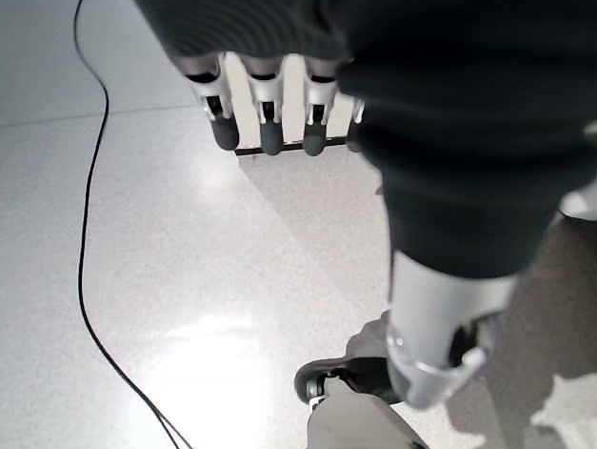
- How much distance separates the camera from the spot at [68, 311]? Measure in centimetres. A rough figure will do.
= 52
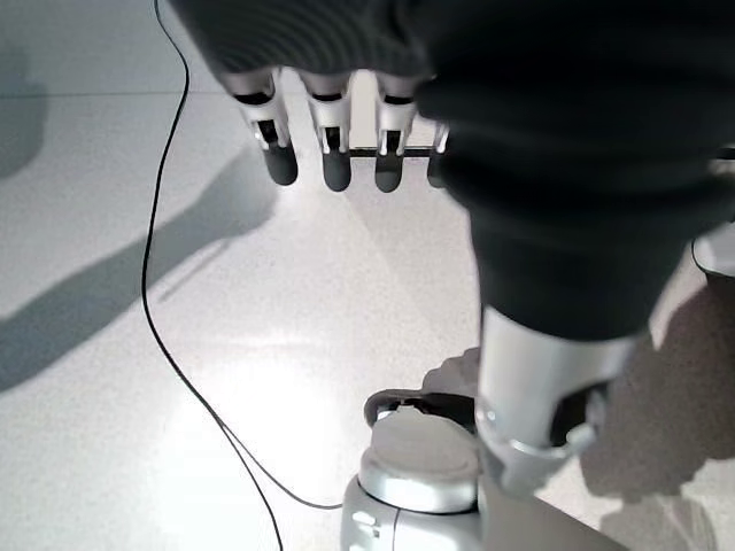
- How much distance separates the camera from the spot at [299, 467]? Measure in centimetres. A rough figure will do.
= 51
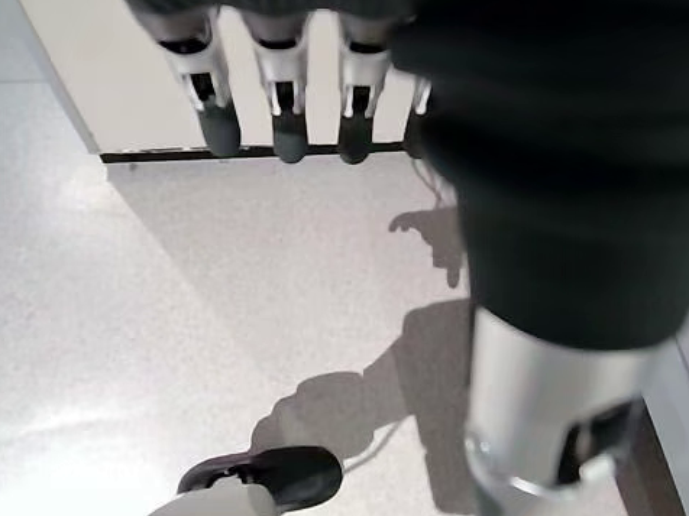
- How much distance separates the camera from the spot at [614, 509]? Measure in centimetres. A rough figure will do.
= 56
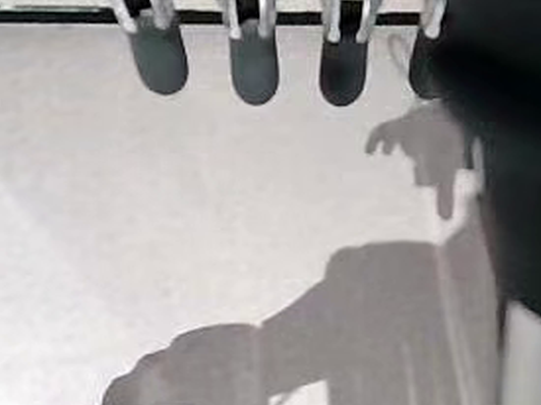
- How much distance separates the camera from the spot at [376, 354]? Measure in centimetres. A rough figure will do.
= 62
